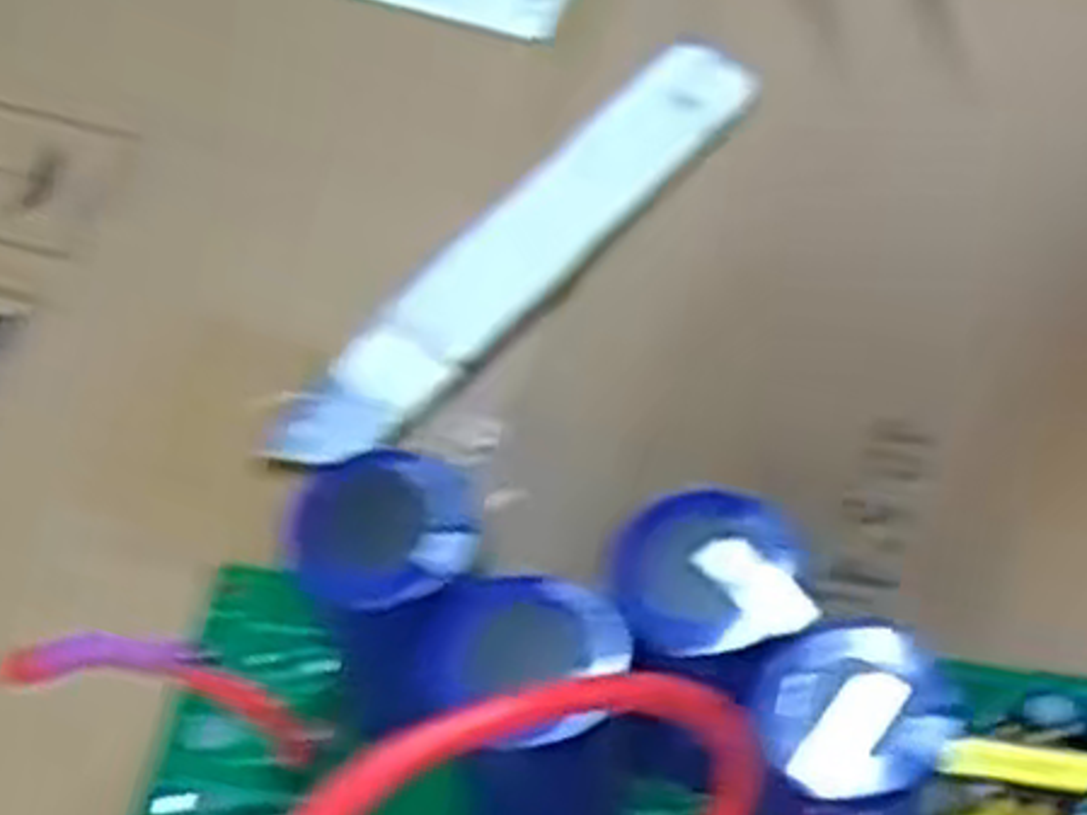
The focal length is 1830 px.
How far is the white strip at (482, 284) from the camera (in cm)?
37.2
